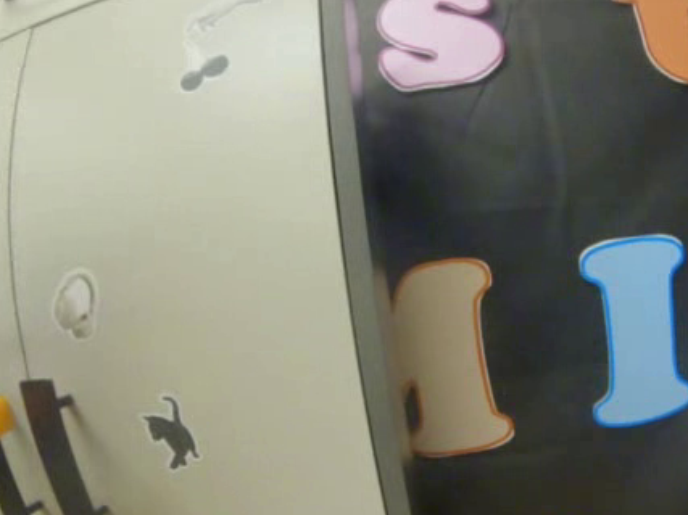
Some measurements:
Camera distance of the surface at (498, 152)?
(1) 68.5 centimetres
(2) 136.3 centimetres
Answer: 1
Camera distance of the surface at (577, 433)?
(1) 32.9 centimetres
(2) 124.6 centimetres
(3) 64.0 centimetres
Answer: 3
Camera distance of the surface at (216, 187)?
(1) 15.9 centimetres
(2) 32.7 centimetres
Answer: 2
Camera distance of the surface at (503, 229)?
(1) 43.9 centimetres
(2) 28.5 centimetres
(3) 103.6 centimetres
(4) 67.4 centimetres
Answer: 4
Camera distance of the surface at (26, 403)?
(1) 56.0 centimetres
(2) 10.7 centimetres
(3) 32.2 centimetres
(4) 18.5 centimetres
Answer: 3
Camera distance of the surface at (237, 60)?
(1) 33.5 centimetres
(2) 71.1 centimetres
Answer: 1
